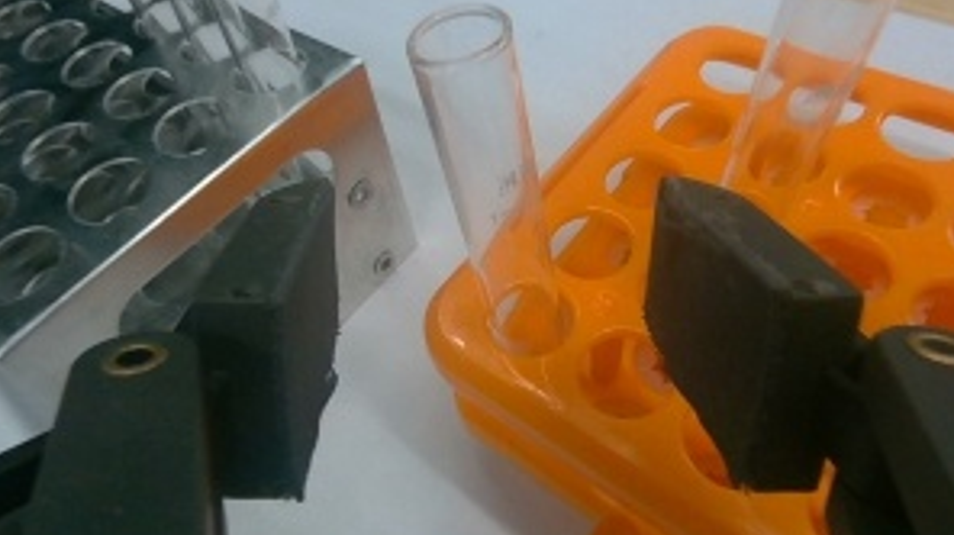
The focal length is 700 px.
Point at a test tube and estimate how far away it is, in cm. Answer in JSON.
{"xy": [462, 49], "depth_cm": 9.9}
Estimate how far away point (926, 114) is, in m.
0.160
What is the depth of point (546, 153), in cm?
24.1
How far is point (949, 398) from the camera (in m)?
0.061
